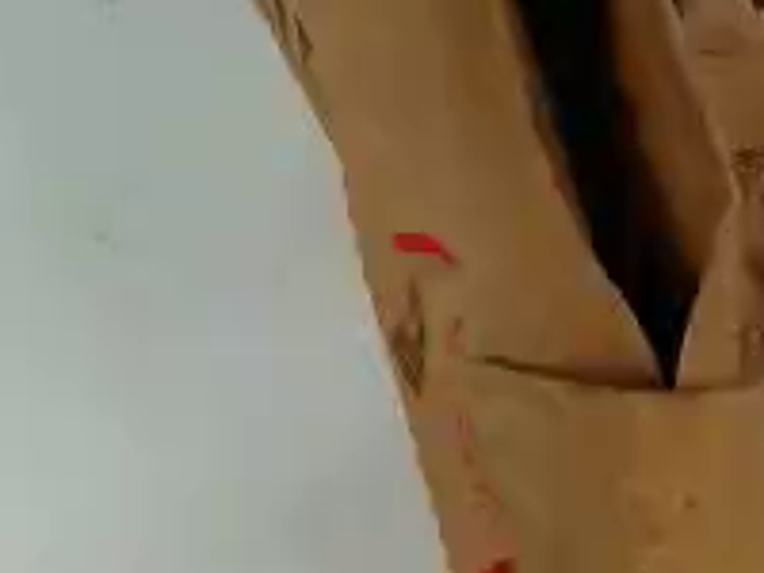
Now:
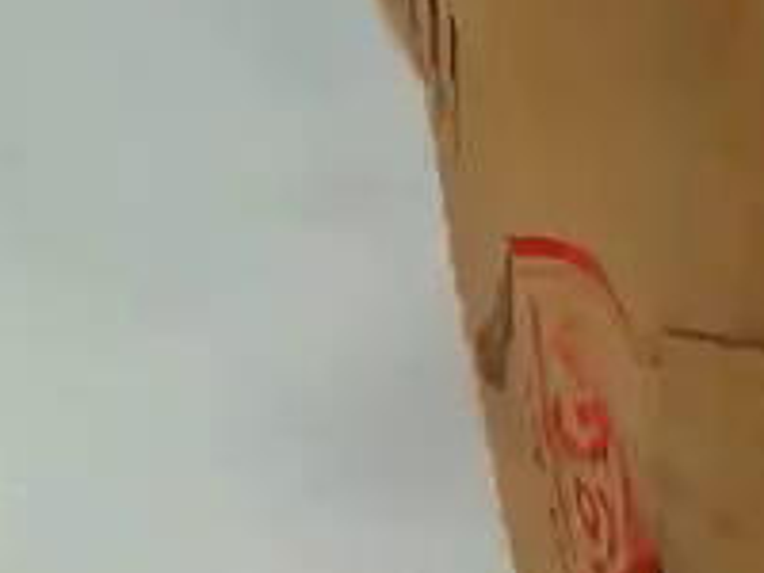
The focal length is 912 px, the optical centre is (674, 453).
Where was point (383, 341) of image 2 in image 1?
[239, 564]
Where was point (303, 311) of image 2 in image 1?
[130, 535]
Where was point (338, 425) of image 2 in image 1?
out of view
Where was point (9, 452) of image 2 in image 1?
out of view
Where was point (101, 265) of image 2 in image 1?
out of view
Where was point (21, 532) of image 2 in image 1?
out of view
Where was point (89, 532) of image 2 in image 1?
out of view
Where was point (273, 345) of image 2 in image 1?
out of view
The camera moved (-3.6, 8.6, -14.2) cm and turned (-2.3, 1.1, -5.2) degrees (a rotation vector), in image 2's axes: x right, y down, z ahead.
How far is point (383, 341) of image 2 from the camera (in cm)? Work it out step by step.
Same point in image 1: (239, 564)
Lens distortion: small
With the camera's turn undone = (239, 564) rotated by (2.3, -1.1, 5.2) degrees = (212, 487)
Shift in x = 212 - 383 = -171 px
Pixels from centre = 212 - 674 = -462 px
Depth = (focal length * move right - pixels from centre * move ahead) / shift = (912 * (-3.6) - (-462) * (-14.2)) / (-171) = (-3283.2 - 6560.4) / (-171) = -9843.6 / (-171) = 57.6 cm
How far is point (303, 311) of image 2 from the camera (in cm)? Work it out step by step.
Same point in image 1: (130, 535)
Lens distortion: small
With the camera's turn undone = (130, 535) rotated by (2.3, -1.1, 5.2) degrees = (103, 448)
Shift in x = 103 - 303 = -200 px
Pixels from centre = 103 - 674 = -571 px
Depth = (focal length * move right - pixels from centre * move ahead) / shift = (912 * (-3.6) - (-571) * (-14.2)) / (-200) = (-3283.2 - 8108.2) / (-200) = -11391.4 / (-200) = 57.0 cm
